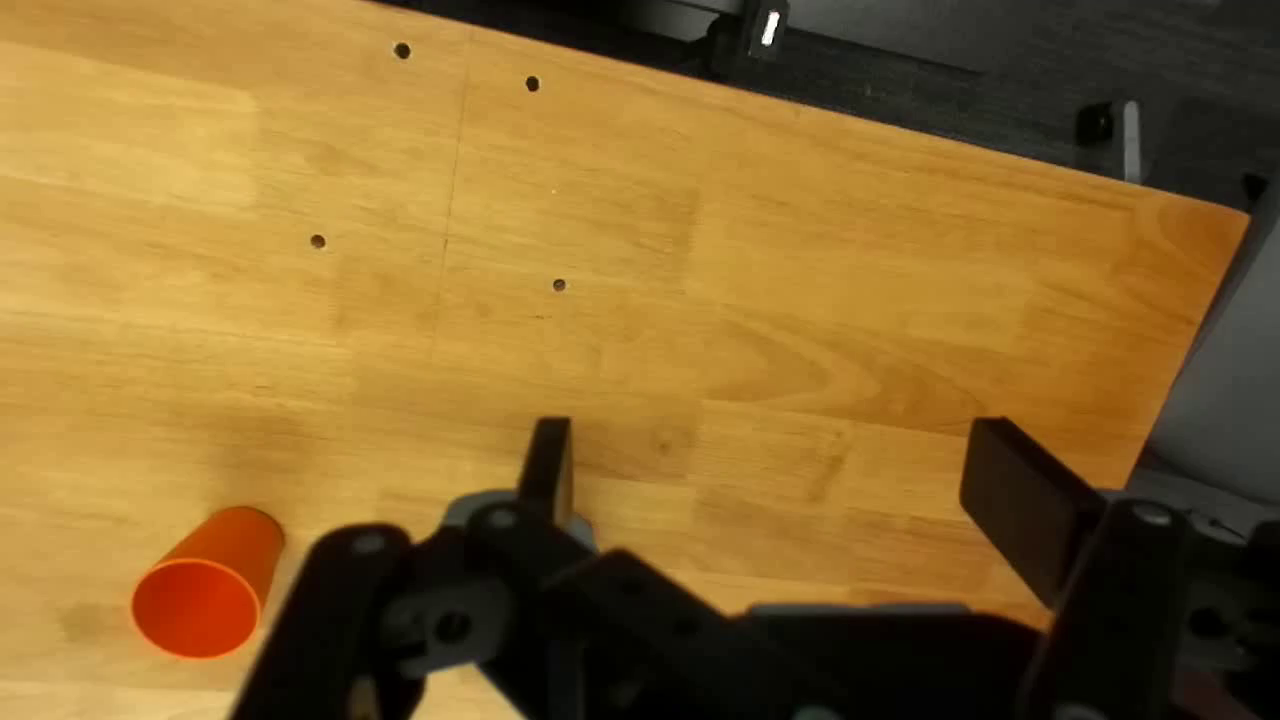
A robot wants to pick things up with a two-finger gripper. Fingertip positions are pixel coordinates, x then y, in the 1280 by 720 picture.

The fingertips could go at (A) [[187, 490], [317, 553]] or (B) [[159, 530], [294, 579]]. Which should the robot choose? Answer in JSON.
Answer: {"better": "B", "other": "slips"}

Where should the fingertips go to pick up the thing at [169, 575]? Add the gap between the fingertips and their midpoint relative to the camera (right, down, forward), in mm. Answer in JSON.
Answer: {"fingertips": [[147, 552], [277, 610]], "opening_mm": 90, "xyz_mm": [-288, 148, 494]}

